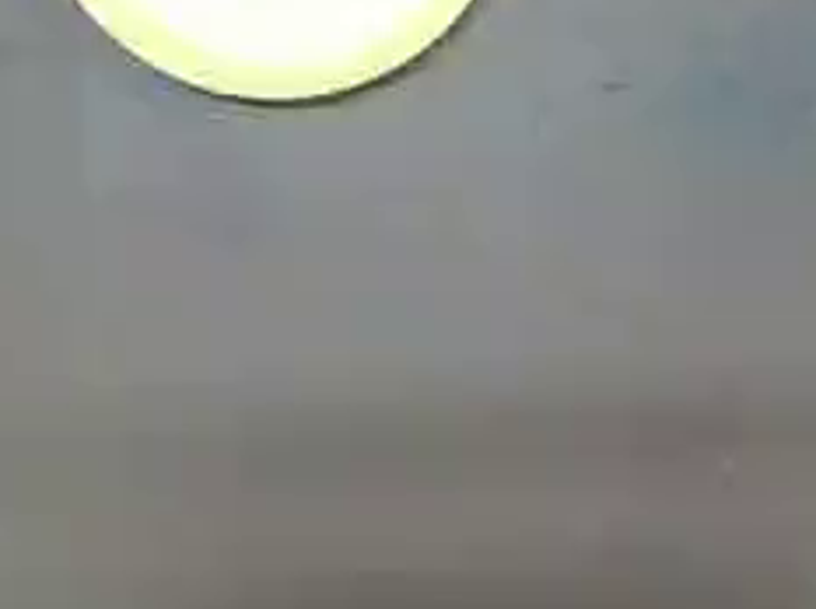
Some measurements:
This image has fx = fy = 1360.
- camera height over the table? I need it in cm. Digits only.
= 54.0
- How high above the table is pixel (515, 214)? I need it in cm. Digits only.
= 0.0
